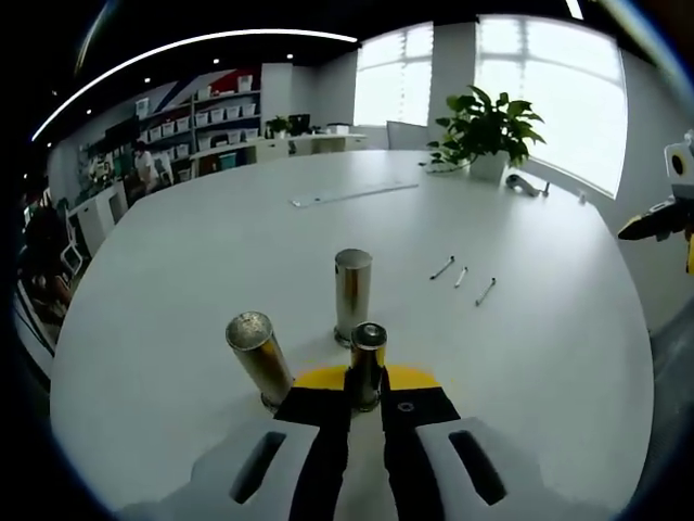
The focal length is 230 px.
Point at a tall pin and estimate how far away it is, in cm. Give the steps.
Location: (354, 290)
Edges: (336, 297), (369, 297)
Size in pixels = 369 - 336 = 33 px
Physical size ≈ 1.8 cm
Depth = focal length × physical size / size in pixels = 230 × 1.8 / 33 = 12.5 cm
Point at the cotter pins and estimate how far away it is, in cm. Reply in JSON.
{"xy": [462, 276], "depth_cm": 21.9}
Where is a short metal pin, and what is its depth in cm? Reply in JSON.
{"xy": [368, 351], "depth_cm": 8.4}
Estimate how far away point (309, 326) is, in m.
0.162
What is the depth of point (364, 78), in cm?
314.5
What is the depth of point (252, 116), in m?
3.693
